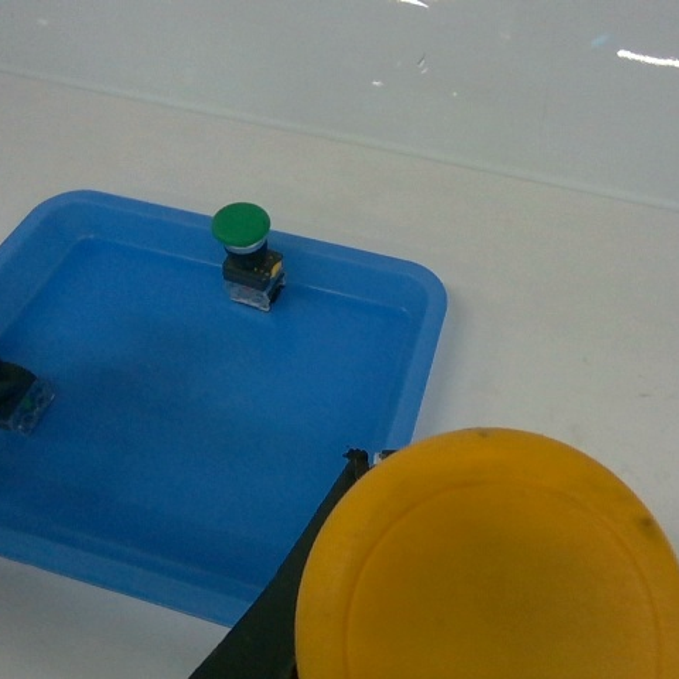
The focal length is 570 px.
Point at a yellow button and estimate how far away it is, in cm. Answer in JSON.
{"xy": [494, 559], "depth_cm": 6.3}
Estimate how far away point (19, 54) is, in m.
0.585
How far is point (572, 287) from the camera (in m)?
0.452
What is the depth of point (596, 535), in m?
0.063
